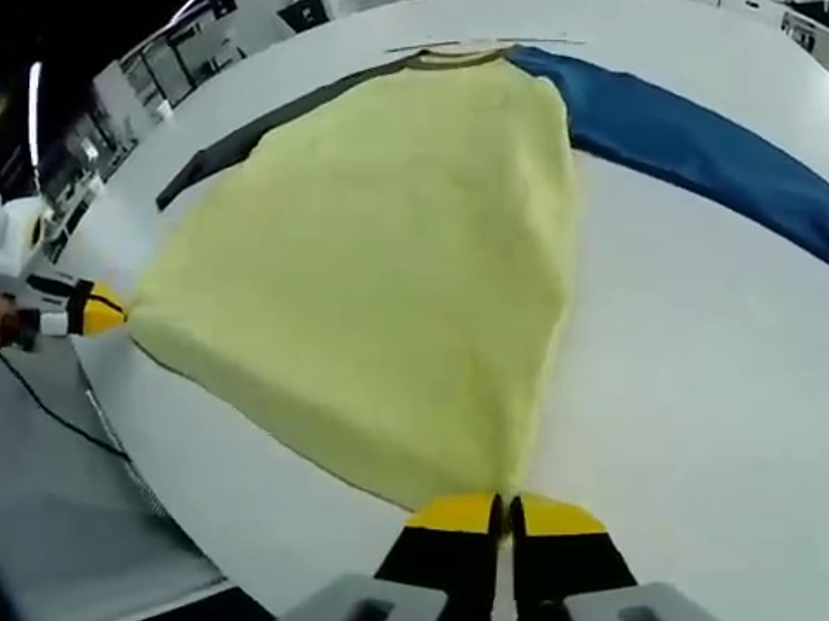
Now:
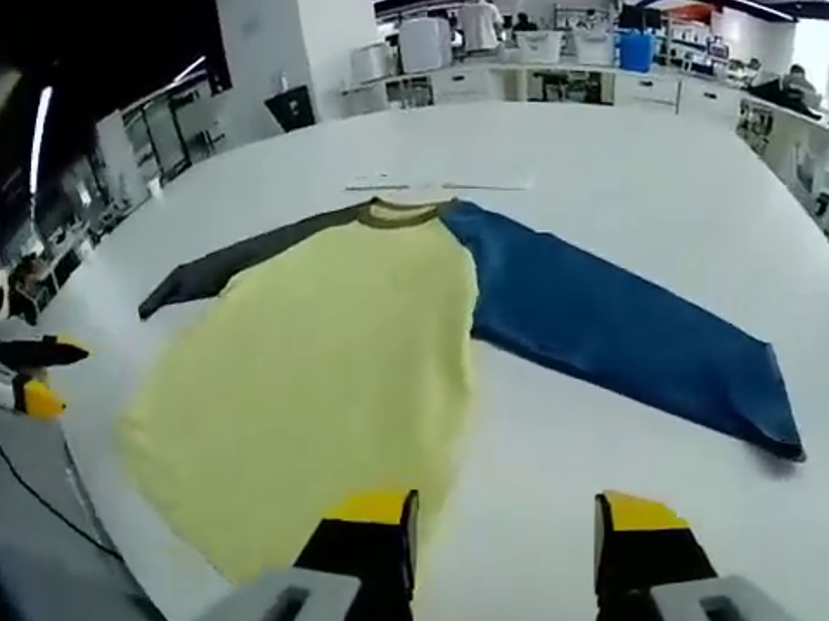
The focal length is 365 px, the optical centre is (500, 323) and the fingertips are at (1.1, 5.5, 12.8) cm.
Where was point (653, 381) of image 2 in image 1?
[760, 204]
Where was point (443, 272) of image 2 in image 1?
[525, 95]
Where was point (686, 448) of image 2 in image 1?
[803, 279]
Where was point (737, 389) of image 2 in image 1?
out of view
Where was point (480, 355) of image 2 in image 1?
[579, 164]
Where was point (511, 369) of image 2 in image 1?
[612, 178]
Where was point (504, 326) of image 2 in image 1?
[601, 139]
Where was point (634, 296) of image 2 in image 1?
[726, 132]
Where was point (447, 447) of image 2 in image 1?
[556, 259]
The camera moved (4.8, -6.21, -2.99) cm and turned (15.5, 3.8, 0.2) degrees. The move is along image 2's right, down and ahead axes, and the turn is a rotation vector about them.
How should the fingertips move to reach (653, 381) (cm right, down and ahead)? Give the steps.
In image 1: (760, 204)
Lens distortion: too large to triangulate
Depth by eye ≈ 22.8 cm
Right of the camera ≈ 10.2 cm
Down from the camera ≈ 3.9 cm
Offset = (right, down, depth) - fingertips = (10.2, 3.9, 22.8) - (1.1, 5.5, 12.8) = (9.1, -1.6, 10.0) cm
Would the fingertips close on that exact spot? no
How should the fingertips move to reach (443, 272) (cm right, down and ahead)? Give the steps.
In image 1: (525, 95)
Lens distortion: too large to triangulate
Depth by eye ≈ 31.8 cm
Right of the camera = (x - centre x) * depth / focal length = (443 - 500) * 31.8 / 365 = -5.0 cm
Down from the camera = (y - centre y) * depth / focal length = (272 - 323) * 31.8 / 365 = -4.4 cm
Offset = (right, down, depth) - fingertips = (-5.0, -4.4, 31.8) - (1.1, 5.5, 12.8) = (-6.1, -9.9, 19.0) cm
Would the fingertips close on that exact spot? no
